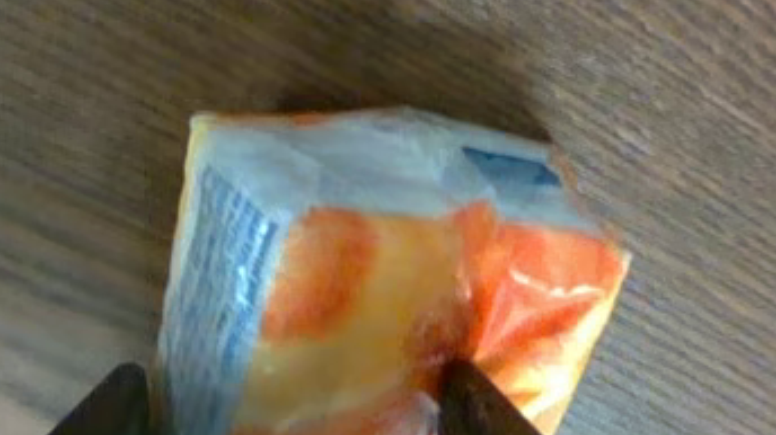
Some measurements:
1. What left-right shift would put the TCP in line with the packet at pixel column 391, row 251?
It comes to 1.1cm right.
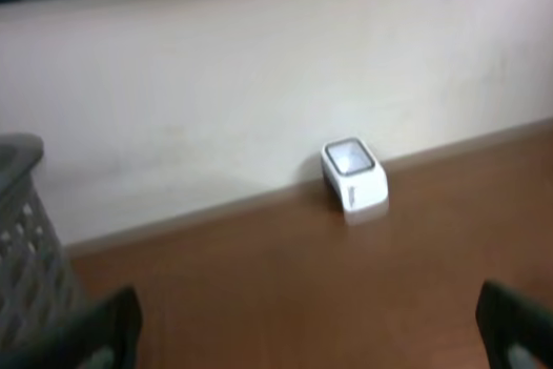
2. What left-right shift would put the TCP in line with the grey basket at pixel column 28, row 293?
It comes to 21.6cm left.
